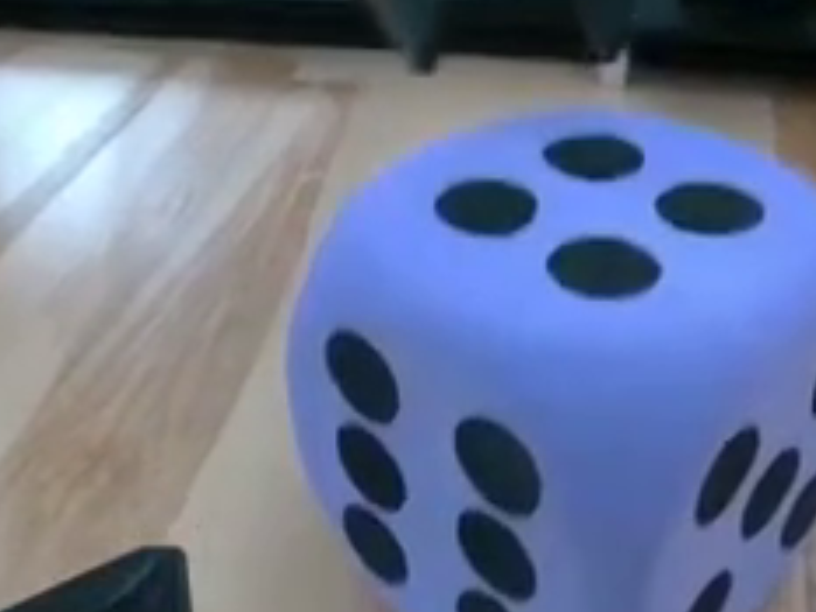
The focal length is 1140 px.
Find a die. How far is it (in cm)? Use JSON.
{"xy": [586, 330], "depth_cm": 15.5}
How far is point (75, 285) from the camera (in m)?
0.313
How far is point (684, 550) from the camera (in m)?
0.171
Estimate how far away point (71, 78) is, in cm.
42.5
